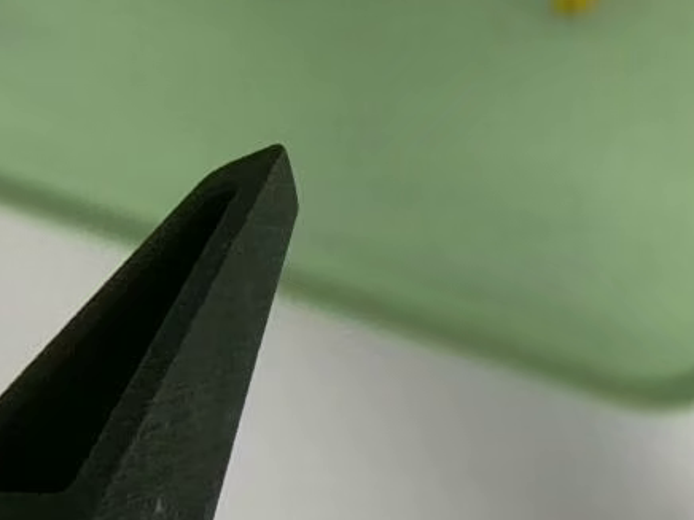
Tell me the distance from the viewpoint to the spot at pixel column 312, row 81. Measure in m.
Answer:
0.30 metres
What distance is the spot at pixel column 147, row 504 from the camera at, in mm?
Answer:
87 millimetres
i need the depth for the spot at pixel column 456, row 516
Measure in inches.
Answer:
12 inches
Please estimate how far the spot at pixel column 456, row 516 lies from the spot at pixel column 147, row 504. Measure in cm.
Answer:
24 centimetres
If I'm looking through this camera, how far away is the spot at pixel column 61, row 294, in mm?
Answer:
331 millimetres
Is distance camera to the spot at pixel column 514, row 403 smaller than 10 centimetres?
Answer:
No
